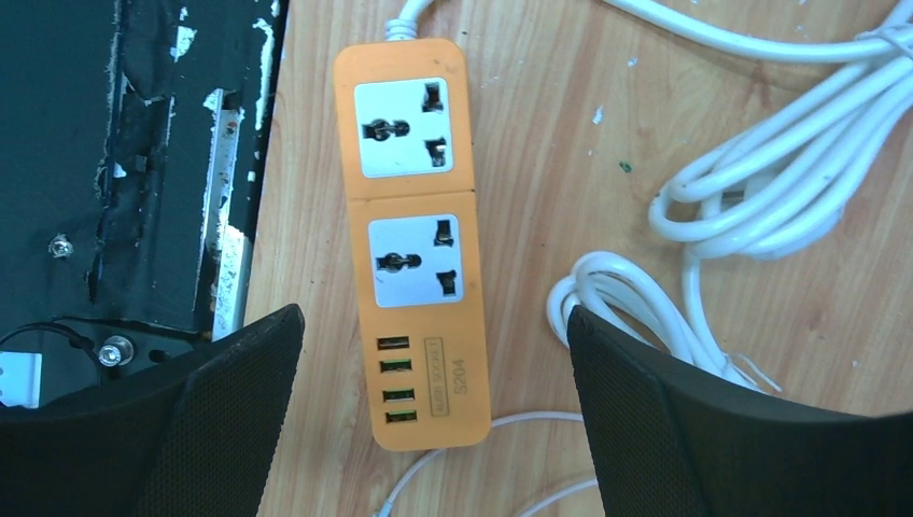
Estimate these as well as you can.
To be level with the orange socket strip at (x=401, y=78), the gripper must still advance 7 cm.
For alignment with the orange socket strip, the direction of travel is left.
